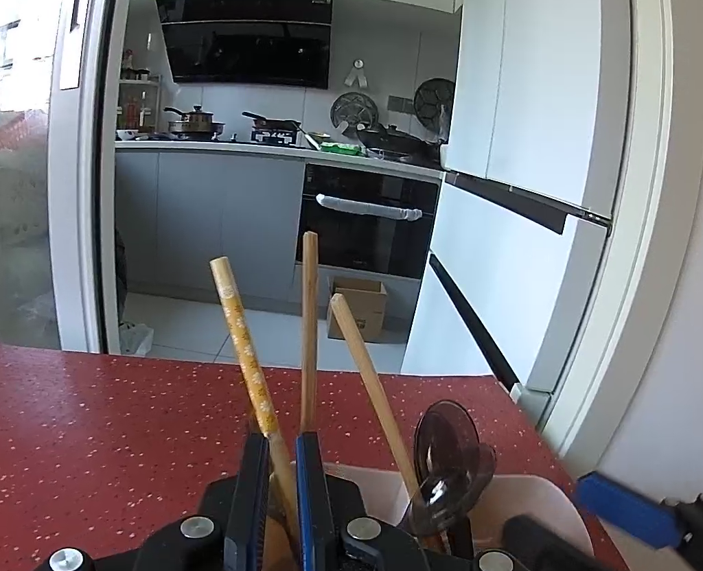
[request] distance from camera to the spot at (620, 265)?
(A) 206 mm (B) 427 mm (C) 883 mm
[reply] (B) 427 mm
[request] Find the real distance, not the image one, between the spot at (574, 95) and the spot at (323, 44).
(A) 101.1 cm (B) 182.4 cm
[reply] (B) 182.4 cm
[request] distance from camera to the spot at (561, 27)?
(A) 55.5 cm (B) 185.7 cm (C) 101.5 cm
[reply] (A) 55.5 cm
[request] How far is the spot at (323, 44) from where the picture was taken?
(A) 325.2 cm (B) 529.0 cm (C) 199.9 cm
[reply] (C) 199.9 cm
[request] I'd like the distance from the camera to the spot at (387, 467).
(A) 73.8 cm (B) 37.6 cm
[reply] (B) 37.6 cm
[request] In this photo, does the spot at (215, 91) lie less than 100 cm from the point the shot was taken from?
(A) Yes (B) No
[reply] (B) No
